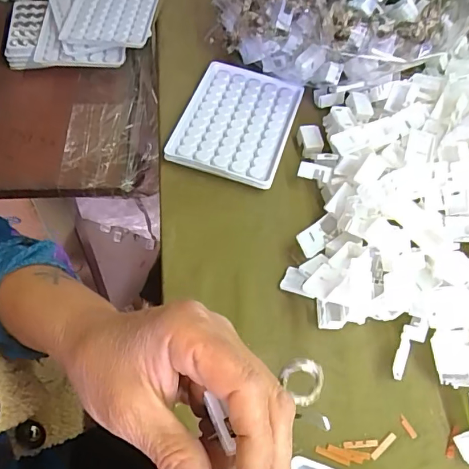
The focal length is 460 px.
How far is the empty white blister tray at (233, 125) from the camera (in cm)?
40.9
